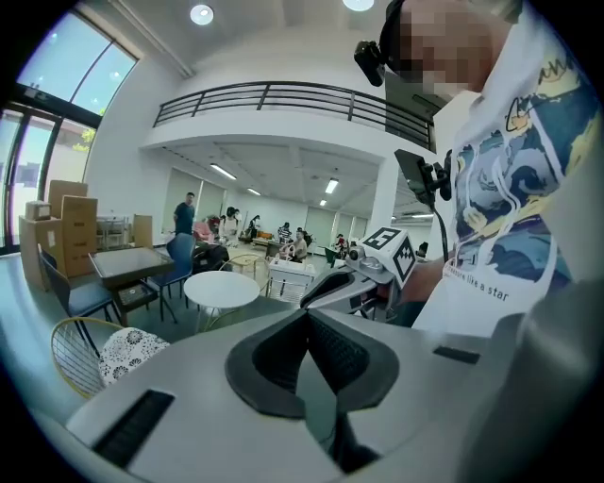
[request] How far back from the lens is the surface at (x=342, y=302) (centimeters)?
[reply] 18 centimeters
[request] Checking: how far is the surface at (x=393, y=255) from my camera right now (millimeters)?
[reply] 188 millimeters
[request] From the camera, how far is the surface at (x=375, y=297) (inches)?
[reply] 8 inches
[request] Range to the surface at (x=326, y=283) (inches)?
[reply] 9 inches
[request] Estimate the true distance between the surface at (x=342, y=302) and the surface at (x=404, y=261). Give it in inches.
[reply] 5 inches
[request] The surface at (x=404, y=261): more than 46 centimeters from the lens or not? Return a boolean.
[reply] false
